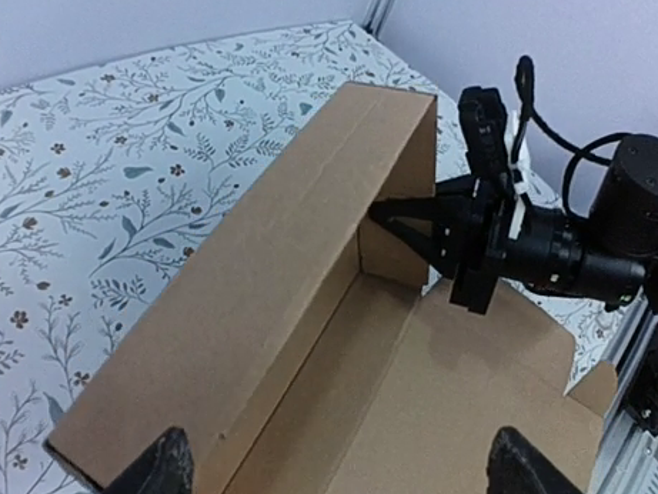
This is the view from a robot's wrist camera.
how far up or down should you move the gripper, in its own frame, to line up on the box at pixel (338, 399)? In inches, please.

down: 7.2 inches

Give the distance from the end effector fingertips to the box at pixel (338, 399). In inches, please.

10.2 inches

